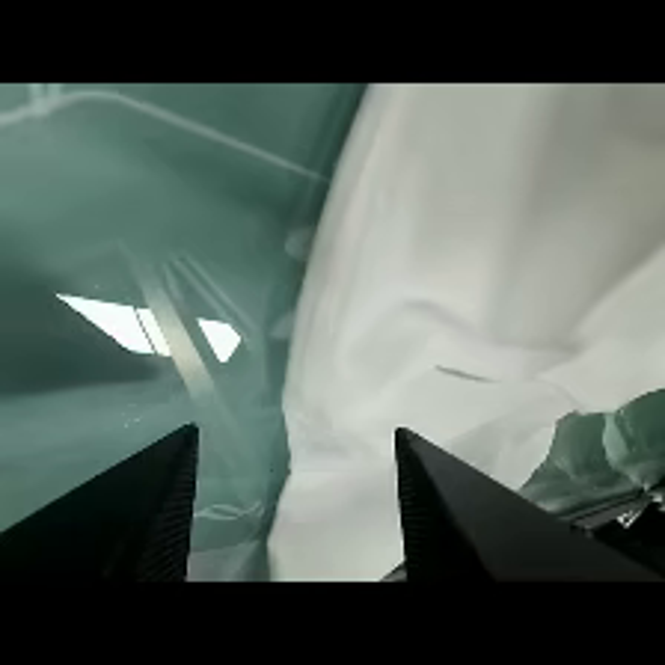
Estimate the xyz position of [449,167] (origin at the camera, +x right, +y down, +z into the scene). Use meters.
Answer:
(0.040, -0.051, 0.207)

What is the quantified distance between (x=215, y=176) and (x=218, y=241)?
0.058ft

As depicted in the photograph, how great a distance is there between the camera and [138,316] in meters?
0.168

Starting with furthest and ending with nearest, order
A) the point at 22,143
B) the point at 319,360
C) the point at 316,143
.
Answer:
1. the point at 319,360
2. the point at 316,143
3. the point at 22,143

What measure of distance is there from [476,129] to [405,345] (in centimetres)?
8.3

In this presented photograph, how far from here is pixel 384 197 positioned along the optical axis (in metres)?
0.197

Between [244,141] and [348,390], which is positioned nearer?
[244,141]

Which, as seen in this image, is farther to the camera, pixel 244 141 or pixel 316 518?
pixel 316 518

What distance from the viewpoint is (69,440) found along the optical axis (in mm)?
181

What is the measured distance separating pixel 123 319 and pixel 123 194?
33 millimetres

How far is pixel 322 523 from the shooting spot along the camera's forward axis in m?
0.309

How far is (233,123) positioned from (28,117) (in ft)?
0.140

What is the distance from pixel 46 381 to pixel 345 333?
0.318ft

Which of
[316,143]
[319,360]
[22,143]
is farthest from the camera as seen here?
[319,360]

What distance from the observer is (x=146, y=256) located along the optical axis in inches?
6.25

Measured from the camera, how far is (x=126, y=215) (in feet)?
0.488

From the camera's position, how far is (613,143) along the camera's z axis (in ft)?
0.837

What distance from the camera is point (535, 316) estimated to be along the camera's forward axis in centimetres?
30.7

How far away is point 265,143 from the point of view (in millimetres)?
160

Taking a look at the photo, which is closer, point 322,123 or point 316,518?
point 322,123

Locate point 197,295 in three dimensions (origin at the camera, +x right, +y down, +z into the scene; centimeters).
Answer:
(-2.8, -1.2, 17.6)

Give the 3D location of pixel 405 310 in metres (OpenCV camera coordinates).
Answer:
(0.032, -0.011, 0.241)

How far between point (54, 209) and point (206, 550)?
0.525 feet
